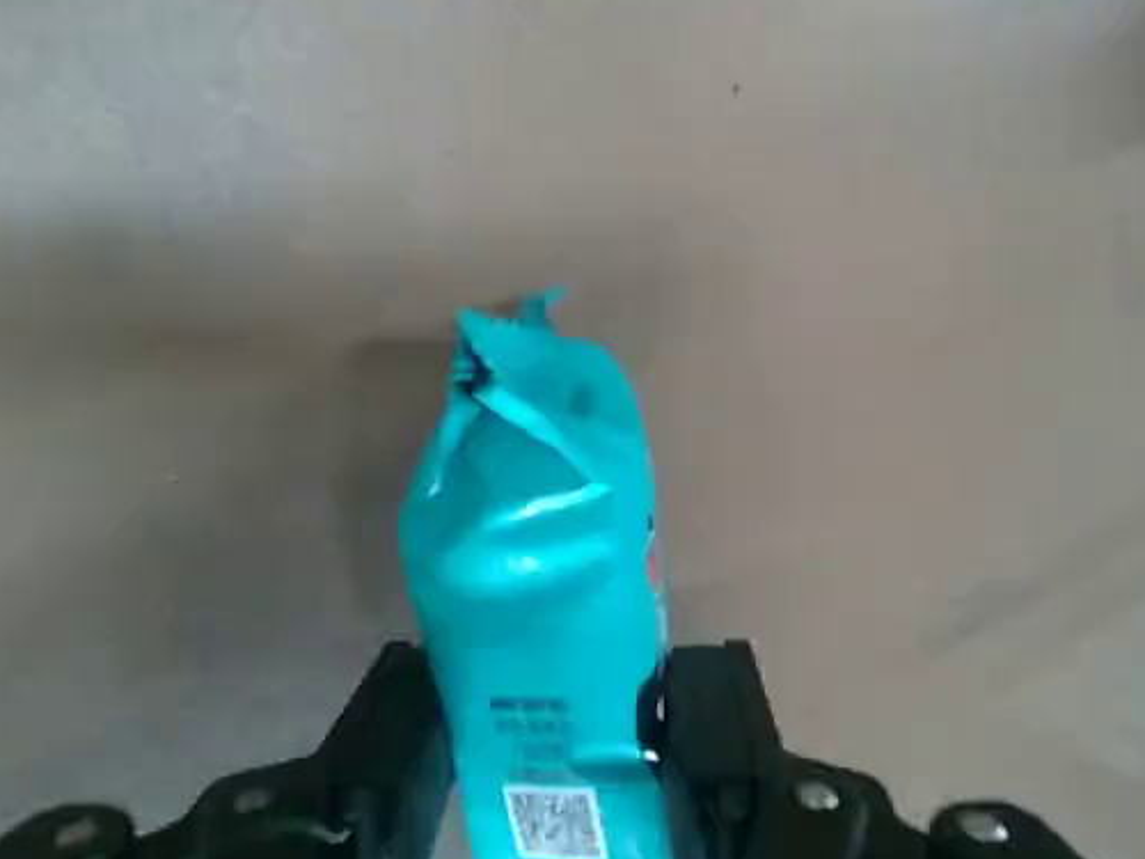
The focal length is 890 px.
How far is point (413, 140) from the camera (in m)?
0.162
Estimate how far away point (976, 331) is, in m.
0.227
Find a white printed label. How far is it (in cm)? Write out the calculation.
Location: (555, 816)
Opposite edges: (511, 823), (601, 823)
Size in pixels = 601 - 511 = 90 px
Real size ≈ 1.3 cm
Distance from the camera = focal length · real size / size in pixels = 890 · 1.3 / 90 = 12.9 cm
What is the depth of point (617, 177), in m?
0.180
